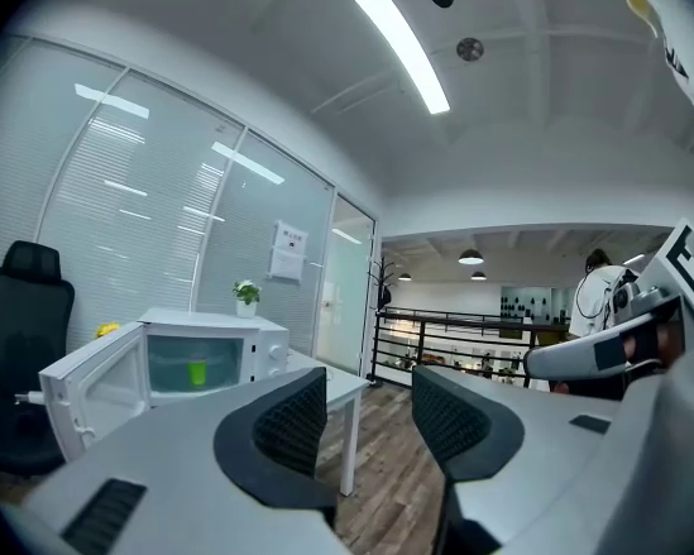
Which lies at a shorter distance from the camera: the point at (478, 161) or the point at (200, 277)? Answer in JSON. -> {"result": "point at (200, 277)"}
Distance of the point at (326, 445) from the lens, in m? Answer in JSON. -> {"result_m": 1.19}
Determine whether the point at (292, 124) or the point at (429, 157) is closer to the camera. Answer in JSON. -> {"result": "point at (292, 124)"}
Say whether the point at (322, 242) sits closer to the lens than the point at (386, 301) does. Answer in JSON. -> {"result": true}
